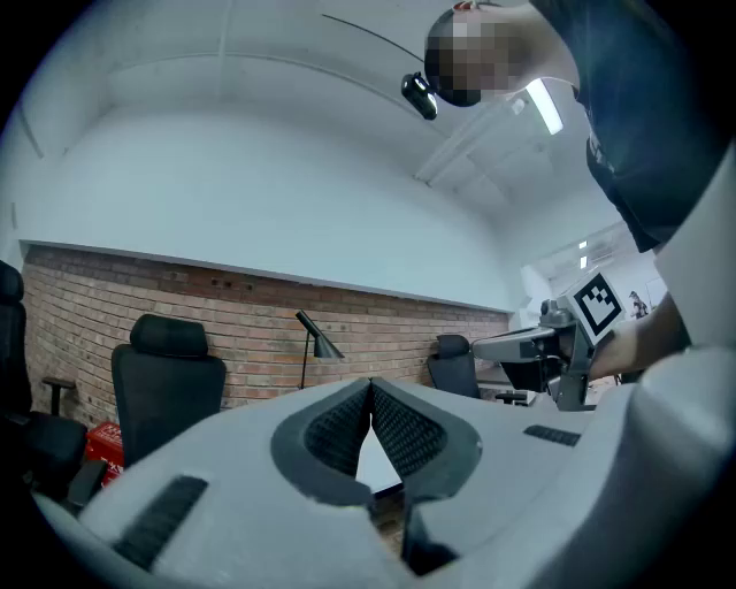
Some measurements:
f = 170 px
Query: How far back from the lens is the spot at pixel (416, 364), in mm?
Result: It's 1179 mm away.
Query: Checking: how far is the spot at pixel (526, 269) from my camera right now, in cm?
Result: 216.8 cm or so.
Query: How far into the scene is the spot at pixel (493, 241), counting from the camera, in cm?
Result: Depth: 237.2 cm.
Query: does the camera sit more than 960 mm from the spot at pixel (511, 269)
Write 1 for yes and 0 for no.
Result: 1
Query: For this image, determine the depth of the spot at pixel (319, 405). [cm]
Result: 7.3 cm or so.
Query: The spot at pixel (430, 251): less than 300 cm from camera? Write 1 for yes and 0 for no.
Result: 1
